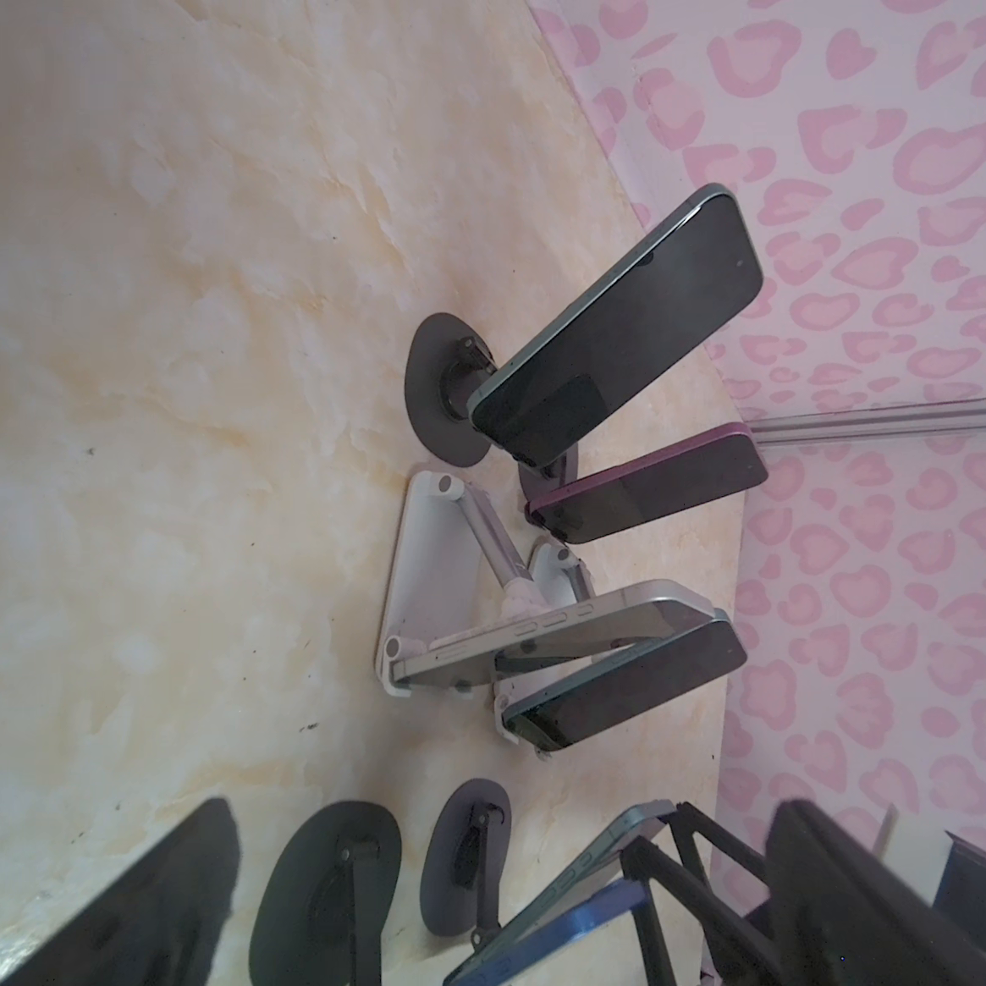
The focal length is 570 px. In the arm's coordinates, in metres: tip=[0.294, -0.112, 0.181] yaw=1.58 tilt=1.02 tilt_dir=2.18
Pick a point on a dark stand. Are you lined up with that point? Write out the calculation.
Dark stand: pixel (452, 365)
Going straight down, the gripper lands at: (90, 679)
Offset right in the image ~ 0.176 m
Offset up in the image ~ 0.140 m
Image right, in the arm's axes = (cos(yaw), sin(yaw)) = (cos(1.58), sin(1.58)) = (-0.009, 1.000)
Image up, in the arm's axes = (-sin(yaw), cos(yaw)) = (-1.000, -0.009)
Move = offset right * image right + offset up * image up = 0.176 * (-0.009, 1.000) + 0.140 * (-1.000, -0.009) = (-0.142, 0.175) m
Target = tip + move = (0.294, -0.112) + (-0.142, 0.175) = (0.152, 0.063) m
Distance to move = sqrt((-0.142)**2 + 0.175**2) = 0.225 m
Lined up (within 0.02 m)? 0.225 >= 0.02, so no
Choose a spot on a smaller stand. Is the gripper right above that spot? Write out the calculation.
Smaller stand: pixel (469, 840)
Going straight down, the gripper lands at: (90, 679)
Offset right in the image ~ 0.200 m
Offset up in the image ~ -0.129 m
Image right, in the arm's axes = (cos(yaw), sin(yaw)) = (cos(1.58), sin(1.58)) = (-0.009, 1.000)
Image up, in the arm's axes = (-sin(yaw), cos(yaw)) = (-1.000, -0.009)
Move = offset right * image right + offset up * image up = 0.200 * (-0.009, 1.000) + (-0.129) * (-1.000, -0.009) = (0.127, 0.201) m
Target = tip + move = (0.294, -0.112) + (0.127, 0.201) = (0.421, 0.089) m
Distance to move = sqrt(0.127**2 + 0.201**2) = 0.238 m
Lined up (within 0.02 m)? 0.238 >= 0.02, so no
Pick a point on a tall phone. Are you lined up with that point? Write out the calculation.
Tall phone: pixel (678, 287)
Going straight down, the gripper lands at: (90, 679)
Offset right in the image ~ 0.177 m
Offset up in the image ~ 0.152 m
Image right, in the arm's axes = (cos(yaw), sin(yaw)) = (cos(1.58), sin(1.58)) = (-0.009, 1.000)
Image up, in the arm's axes = (-sin(yaw), cos(yaw)) = (-1.000, -0.009)
Move = offset right * image right + offset up * image up = 0.177 * (-0.009, 1.000) + 0.152 * (-1.000, -0.009) = (-0.154, 0.176) m
Target = tip + move = (0.294, -0.112) + (-0.154, 0.176) = (0.140, 0.064) m
Distance to move = sqrt((-0.154)**2 + 0.176**2) = 0.234 m
Lined up (within 0.02 m)? 0.234 >= 0.02, so no
